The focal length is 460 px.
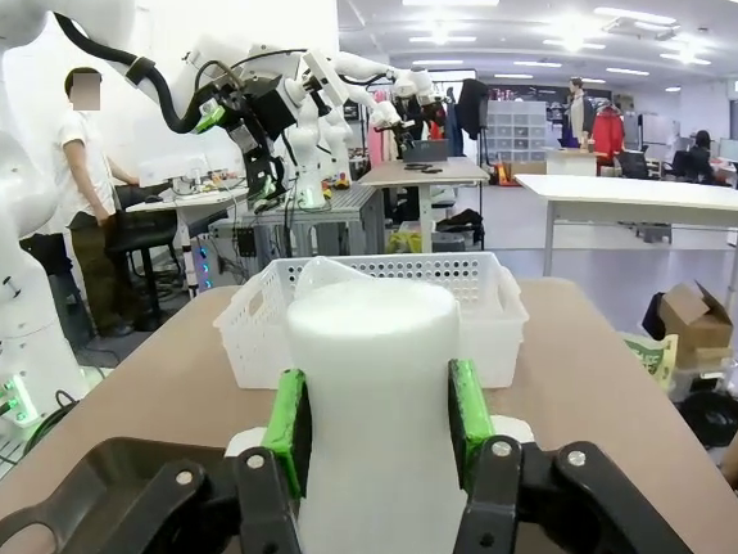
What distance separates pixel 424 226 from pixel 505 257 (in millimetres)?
1583

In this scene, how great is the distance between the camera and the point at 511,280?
1.514 feet

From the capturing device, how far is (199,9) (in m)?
3.633

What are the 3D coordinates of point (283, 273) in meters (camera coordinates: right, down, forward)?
(-0.111, -0.005, 0.592)

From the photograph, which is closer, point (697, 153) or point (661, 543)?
point (661, 543)

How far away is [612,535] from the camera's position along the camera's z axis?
0.074 m

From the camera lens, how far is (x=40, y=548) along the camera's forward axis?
223 mm

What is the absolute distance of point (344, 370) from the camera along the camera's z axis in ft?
0.396

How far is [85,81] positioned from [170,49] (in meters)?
1.729

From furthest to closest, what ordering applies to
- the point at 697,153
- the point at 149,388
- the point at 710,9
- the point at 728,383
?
1. the point at 697,153
2. the point at 710,9
3. the point at 728,383
4. the point at 149,388

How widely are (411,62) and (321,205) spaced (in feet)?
12.802

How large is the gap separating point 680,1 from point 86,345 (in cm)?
593.3

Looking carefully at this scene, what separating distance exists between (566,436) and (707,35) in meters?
5.953

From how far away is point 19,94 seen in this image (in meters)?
2.221

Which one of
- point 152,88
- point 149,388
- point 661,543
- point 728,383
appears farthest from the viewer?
point 728,383

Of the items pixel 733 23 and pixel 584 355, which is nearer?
pixel 584 355

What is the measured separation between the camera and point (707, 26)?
3616 millimetres

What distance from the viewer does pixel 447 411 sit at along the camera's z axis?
0.133m

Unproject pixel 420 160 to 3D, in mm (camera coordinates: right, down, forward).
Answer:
(326, -745, 2889)

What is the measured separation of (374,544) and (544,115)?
6085mm

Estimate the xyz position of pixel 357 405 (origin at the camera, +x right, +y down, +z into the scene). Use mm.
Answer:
(-3, 35, 124)

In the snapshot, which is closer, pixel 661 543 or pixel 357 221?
pixel 661 543

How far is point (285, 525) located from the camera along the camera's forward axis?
8.0 centimetres
